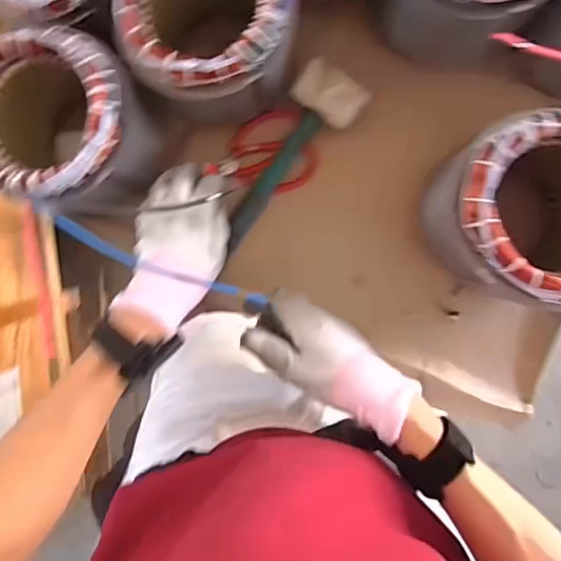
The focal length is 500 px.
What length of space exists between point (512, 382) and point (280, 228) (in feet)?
0.914

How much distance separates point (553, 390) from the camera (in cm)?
131.3

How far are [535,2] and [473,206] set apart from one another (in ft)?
0.573

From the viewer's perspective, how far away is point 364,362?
0.403 metres

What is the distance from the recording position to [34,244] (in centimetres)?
104.4

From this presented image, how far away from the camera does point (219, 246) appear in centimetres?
44.3

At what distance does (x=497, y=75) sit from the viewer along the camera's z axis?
1.609 feet

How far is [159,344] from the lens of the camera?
0.402 m

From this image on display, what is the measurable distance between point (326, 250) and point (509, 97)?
0.242 metres

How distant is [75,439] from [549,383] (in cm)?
123.9

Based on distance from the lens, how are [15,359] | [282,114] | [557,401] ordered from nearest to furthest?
[282,114], [15,359], [557,401]

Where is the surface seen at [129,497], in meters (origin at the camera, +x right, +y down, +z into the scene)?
(-0.113, 0.156, 0.393)

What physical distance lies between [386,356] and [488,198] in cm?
22.9

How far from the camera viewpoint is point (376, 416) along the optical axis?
1.275ft

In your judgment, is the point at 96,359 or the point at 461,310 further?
the point at 461,310

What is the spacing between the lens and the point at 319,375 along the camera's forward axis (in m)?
0.406

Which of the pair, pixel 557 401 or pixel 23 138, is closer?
pixel 23 138

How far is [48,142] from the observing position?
0.507 m

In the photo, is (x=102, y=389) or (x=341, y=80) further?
(x=341, y=80)

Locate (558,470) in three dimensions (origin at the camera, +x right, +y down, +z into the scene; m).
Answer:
(0.644, 0.428, 1.304)

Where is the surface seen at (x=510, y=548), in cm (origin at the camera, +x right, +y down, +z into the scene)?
(14.5, 16.7, 36.2)

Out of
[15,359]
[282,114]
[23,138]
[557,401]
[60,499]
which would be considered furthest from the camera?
[557,401]

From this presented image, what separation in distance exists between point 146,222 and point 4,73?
182 mm
